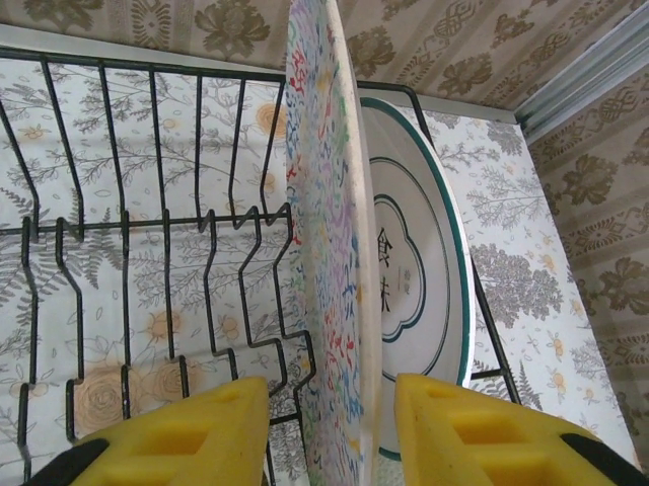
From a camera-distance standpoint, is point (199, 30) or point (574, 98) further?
point (574, 98)

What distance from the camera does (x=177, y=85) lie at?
35.1 cm

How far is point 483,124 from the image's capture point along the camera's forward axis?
1.634 ft

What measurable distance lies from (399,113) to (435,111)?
1.142ft

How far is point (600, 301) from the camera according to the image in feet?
1.61

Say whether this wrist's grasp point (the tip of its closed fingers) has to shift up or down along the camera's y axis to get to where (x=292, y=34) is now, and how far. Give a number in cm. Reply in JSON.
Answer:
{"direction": "up", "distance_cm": 14.3}

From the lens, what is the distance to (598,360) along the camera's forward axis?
0.43 meters

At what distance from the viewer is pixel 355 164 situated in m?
0.07

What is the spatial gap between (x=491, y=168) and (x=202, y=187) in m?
0.34

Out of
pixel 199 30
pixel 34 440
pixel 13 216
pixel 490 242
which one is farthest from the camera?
pixel 490 242

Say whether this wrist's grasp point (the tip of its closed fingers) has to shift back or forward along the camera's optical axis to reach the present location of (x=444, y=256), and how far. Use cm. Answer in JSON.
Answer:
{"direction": "forward", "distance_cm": 8.5}

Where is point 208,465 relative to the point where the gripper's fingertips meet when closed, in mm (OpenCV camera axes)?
(-18, -4, -37)

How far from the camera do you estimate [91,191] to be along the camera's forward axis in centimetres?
29.2

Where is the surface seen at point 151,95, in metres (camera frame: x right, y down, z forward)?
(-0.103, -0.086, 0.229)

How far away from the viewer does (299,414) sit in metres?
0.28

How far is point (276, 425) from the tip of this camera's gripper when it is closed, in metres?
0.22

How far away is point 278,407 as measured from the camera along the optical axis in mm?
288

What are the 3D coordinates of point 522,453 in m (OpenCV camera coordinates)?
(0.029, 0.032, 0.059)

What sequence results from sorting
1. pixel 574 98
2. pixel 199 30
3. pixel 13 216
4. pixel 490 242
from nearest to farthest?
pixel 13 216
pixel 199 30
pixel 490 242
pixel 574 98

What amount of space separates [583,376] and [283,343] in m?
0.33

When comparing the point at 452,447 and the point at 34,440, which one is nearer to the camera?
the point at 452,447

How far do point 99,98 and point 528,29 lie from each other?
43.5 centimetres

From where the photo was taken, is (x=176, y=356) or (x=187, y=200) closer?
(x=176, y=356)

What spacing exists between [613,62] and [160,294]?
54.8 cm

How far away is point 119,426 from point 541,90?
610mm

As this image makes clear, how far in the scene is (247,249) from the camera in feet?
1.06

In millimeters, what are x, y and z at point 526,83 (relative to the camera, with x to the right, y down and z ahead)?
(261, -209, 513)
